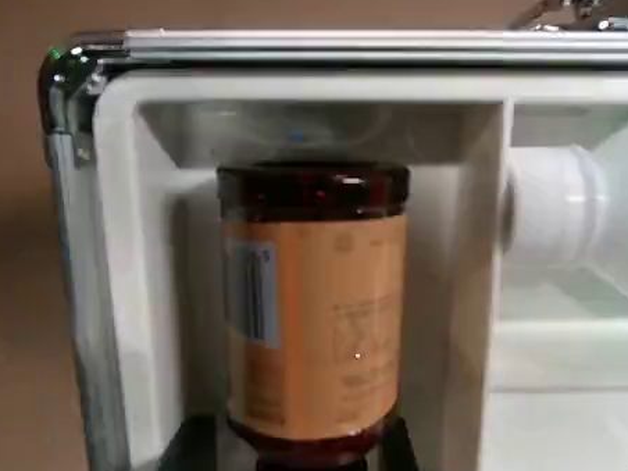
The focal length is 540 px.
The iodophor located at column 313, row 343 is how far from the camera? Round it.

0.11 m

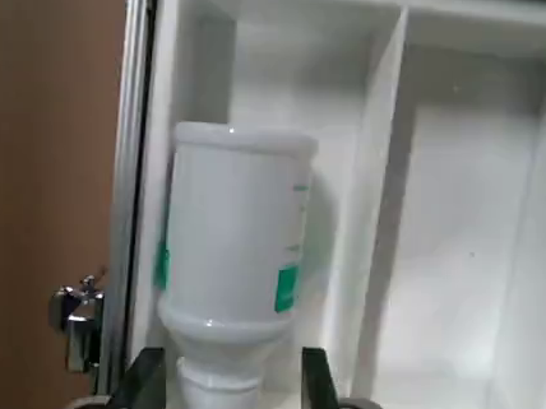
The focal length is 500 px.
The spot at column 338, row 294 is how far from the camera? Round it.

0.18 m

